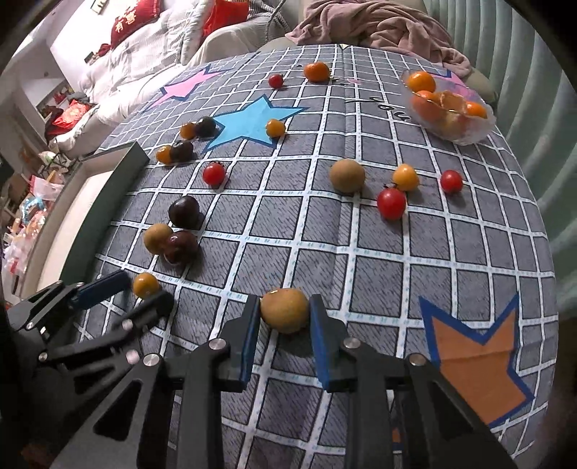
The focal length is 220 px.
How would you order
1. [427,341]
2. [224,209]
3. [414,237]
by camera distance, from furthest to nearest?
[224,209] → [414,237] → [427,341]

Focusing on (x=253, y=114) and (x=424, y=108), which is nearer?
(x=424, y=108)

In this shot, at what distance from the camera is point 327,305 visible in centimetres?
13.1

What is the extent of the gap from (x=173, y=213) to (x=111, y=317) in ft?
0.380

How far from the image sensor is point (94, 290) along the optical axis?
0.126 m

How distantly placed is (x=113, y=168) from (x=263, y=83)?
281 mm

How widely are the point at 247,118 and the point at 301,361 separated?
0.263 metres

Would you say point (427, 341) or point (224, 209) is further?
point (224, 209)

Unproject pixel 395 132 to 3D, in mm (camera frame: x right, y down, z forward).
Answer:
(120, -122, 192)

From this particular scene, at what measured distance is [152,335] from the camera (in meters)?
0.139

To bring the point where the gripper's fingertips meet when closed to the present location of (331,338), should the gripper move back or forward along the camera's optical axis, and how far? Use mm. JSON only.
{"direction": "back", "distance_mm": 47}

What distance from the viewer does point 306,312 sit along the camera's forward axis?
0.367 feet

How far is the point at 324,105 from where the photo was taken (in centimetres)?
22.9

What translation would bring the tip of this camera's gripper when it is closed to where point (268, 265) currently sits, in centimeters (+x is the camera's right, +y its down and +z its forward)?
(-1.1, -2.4, 2.0)

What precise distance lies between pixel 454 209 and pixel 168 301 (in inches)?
9.34

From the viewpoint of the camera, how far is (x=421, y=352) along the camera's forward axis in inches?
4.18

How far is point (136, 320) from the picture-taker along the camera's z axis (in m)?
0.111

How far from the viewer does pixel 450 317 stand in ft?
0.363

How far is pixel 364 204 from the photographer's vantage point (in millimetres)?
159

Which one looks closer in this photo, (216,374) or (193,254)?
(216,374)

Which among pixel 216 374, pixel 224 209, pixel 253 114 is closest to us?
pixel 216 374

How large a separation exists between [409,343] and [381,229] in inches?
3.17

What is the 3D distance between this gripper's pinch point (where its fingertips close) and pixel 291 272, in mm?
25

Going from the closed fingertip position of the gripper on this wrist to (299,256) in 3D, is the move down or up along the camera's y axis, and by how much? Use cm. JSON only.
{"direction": "up", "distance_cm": 3.0}

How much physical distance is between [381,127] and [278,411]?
26.7 cm

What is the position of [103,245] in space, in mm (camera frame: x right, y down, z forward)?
(-204, -1, 192)

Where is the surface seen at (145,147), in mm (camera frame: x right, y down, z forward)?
(-211, -152, 268)
